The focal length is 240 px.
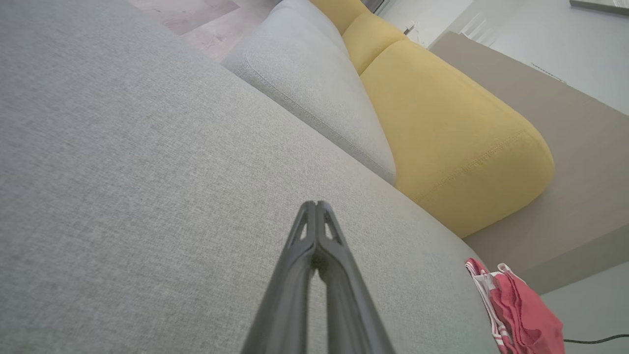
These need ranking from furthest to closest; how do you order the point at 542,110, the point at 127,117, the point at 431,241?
the point at 542,110 > the point at 431,241 > the point at 127,117

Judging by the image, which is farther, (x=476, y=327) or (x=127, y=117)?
(x=476, y=327)

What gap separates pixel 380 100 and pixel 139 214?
1.153 metres

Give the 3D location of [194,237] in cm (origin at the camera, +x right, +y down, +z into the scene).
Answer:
(-8.0, 3.3, 15.9)

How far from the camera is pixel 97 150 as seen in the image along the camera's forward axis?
151 mm

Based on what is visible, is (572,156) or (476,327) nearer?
(476,327)

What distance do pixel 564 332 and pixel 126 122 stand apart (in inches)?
44.63

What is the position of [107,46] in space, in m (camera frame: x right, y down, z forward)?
(-0.193, -0.132, 0.214)

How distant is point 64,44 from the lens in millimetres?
184

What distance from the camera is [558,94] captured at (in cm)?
80.4

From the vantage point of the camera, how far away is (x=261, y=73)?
0.515 metres

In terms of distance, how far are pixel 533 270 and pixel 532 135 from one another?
1.242 ft

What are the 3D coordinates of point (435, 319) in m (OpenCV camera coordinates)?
(0.142, 0.156, 0.278)

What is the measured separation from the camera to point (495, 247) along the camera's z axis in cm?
74.1

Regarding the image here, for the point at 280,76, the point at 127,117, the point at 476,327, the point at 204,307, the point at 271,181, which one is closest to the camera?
the point at 204,307

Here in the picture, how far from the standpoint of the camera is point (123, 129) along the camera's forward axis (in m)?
0.172

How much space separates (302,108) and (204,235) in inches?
17.57

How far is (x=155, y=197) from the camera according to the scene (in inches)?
6.19

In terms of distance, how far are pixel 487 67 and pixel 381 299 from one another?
1.364m

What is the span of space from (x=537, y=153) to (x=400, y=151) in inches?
14.41

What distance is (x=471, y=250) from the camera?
63.8 centimetres

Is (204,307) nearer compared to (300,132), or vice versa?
(204,307)

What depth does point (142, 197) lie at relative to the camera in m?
0.152
